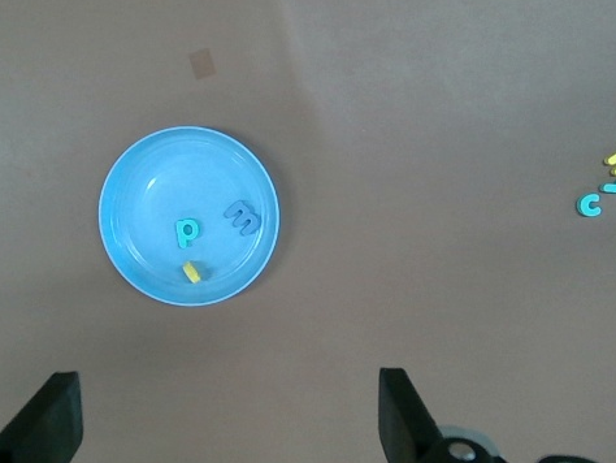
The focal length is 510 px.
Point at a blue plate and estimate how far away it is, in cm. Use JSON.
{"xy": [189, 208], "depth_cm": 56.9}
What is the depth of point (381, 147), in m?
0.560
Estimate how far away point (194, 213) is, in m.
0.569
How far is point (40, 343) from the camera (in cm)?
59.4
